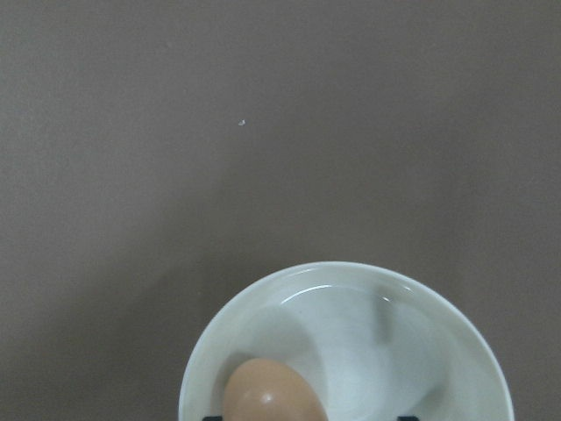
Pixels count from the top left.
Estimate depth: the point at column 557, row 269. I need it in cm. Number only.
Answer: 17.9
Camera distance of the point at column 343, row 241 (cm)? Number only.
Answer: 19.0
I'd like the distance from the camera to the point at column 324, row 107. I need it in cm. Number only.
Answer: 18.9
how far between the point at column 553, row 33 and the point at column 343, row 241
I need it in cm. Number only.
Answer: 13.0
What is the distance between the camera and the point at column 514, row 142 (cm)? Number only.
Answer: 18.0
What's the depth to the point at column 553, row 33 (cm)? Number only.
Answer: 17.7
